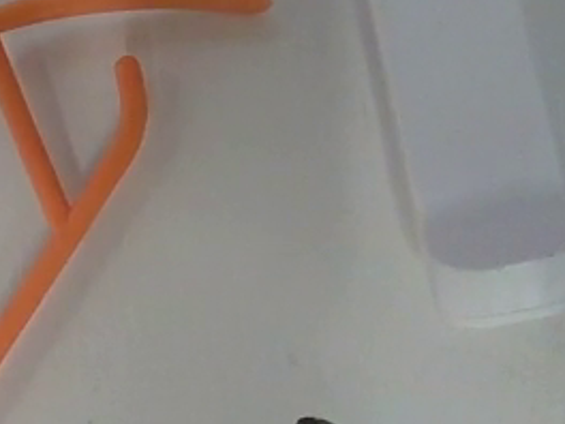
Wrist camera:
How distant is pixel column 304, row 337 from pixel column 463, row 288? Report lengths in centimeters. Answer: It comes to 3.7 centimeters.
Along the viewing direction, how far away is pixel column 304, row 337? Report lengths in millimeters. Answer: 227 millimeters, roughly.
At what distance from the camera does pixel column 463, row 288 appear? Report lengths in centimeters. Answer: I'd say 22.7 centimeters.
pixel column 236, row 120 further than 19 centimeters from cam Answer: Yes.
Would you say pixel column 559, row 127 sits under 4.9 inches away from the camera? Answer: No.
